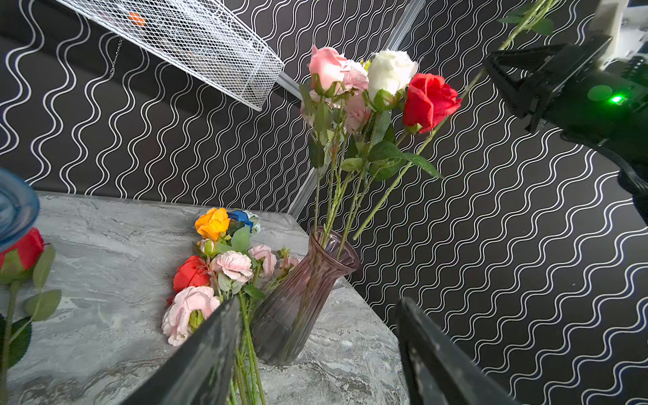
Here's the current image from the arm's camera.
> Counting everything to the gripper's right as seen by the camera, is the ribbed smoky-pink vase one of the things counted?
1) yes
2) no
2) no
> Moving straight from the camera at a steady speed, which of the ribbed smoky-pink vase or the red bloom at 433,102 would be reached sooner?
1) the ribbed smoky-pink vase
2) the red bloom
2) the red bloom
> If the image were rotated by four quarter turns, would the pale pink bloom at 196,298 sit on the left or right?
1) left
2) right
1) left
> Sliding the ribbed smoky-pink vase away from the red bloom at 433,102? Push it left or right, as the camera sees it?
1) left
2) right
1) left
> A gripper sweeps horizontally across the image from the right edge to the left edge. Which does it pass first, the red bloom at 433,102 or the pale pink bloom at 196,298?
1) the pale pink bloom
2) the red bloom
2) the red bloom
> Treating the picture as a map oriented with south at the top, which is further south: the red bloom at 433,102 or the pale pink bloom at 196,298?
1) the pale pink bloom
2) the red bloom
2) the red bloom
